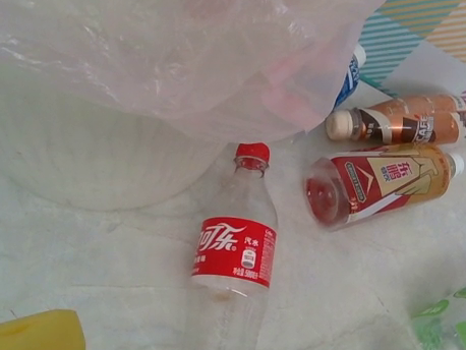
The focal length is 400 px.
If the robot turns its camera a little to the right, does the brown bottle near (x=407, y=120) move toward the middle of the view?
1: no
2: yes
Answer:
2
Does the brown bottle near (x=407, y=120) miss out on being the less distant of it and the red-label cola bottle near (x=231, y=259) from the lens?
1: no
2: yes
Answer:
2
Leaving out the nearer of the brown bottle near (x=407, y=120) and the red-label cola bottle near (x=231, y=259) to the camera, is the brown bottle near (x=407, y=120) the one left?
1: no
2: yes
Answer:
2
Would a block dropped immediately to the image-right of the red-and-gold bottle near (x=387, y=181) crowd the space between the red-and-gold bottle near (x=387, y=181) and the red-label cola bottle near (x=231, y=259)?
1: yes
2: no
Answer:
2
Sweeping your eyes right to left across the picture, which one do you see second, the red-label cola bottle near (x=231, y=259) or the brown bottle near (x=407, y=120)?
1: the brown bottle
2: the red-label cola bottle
Answer:
2
